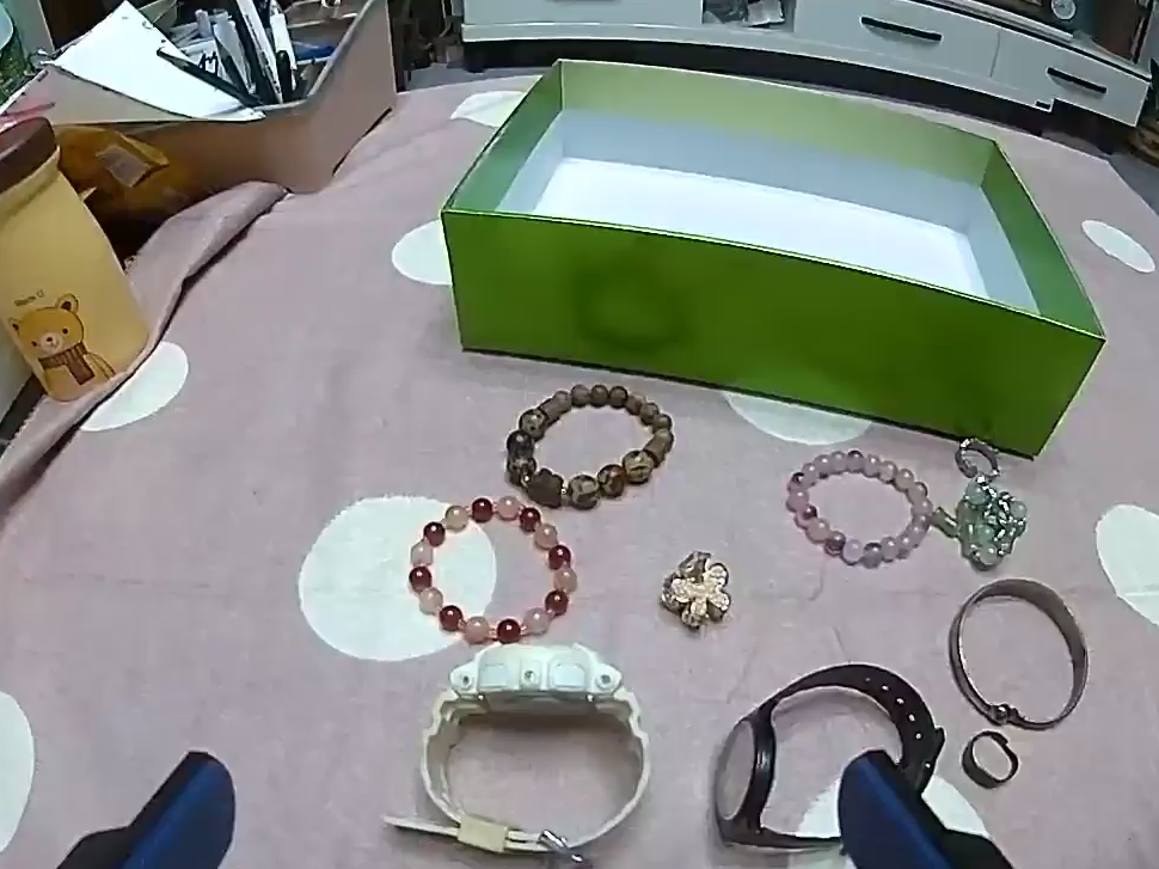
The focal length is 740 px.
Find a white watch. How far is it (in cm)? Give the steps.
Location: (563, 681)
Edge pixels: (503, 853), (559, 644)
Span in the image = sqrt((559 - 503)^2 + (853 - 644)^2) = 216 px
Physical span ≈ 5.9 cm
Depth = focal length * physical span / span in the image = 740 * 5.9 / 216 = 20.2 cm
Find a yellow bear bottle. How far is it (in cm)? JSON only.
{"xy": [51, 270], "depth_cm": 27.4}
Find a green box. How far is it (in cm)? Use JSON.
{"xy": [808, 293], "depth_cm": 25.1}
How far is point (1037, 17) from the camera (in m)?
1.25
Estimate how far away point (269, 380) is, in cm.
32.1
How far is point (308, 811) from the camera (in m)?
0.21
